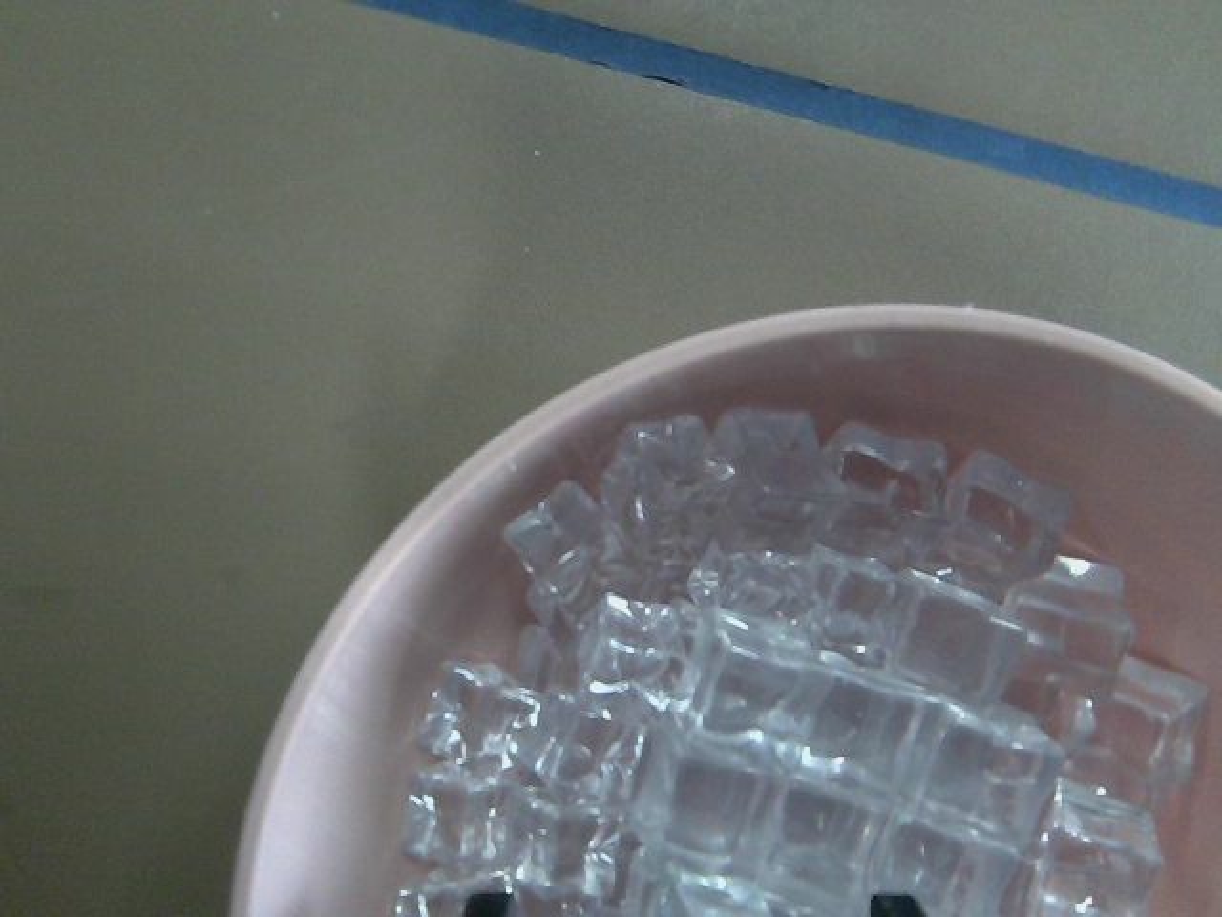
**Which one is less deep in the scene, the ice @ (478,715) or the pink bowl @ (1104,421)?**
Going with the pink bowl.

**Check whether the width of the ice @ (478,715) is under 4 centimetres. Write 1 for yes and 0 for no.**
1

